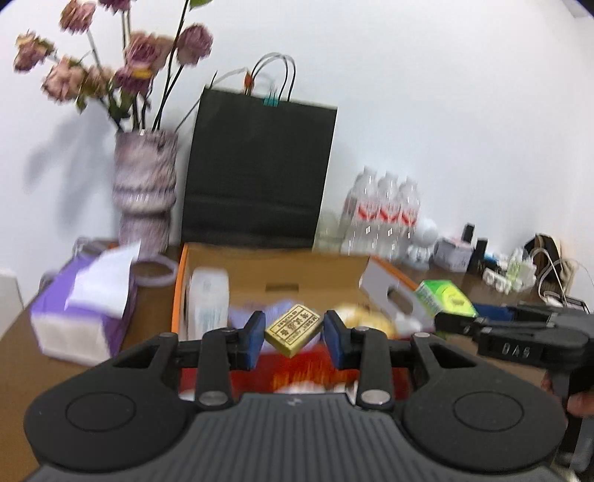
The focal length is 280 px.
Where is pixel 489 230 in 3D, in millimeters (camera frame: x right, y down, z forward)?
(693, -68, 811)

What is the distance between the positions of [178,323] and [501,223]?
41.75 inches

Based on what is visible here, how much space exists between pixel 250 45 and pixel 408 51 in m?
0.397

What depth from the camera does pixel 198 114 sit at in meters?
0.412

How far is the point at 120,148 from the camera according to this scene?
39.1 centimetres

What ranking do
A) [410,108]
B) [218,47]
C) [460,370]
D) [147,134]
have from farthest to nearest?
1. [410,108]
2. [218,47]
3. [147,134]
4. [460,370]

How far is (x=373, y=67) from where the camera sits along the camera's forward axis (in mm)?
539

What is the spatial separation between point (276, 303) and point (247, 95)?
359 millimetres

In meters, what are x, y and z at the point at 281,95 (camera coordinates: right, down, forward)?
(-0.028, -0.329, 0.528)

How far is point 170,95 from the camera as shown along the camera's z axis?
47.2cm

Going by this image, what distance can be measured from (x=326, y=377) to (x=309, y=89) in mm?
552

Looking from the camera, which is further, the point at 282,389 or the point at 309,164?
the point at 309,164

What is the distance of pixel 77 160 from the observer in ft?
1.523

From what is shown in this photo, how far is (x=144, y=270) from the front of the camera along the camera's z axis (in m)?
0.434

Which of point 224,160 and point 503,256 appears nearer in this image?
point 224,160

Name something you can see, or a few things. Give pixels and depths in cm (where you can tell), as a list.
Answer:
- open orange-edged cardboard box [178,293]: 27.1 cm
- brown wooden counter [22,355]
- purple tissue box [83,315]: 20.2 cm

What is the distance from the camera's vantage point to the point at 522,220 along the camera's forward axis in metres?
0.845

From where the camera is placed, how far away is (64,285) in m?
0.222
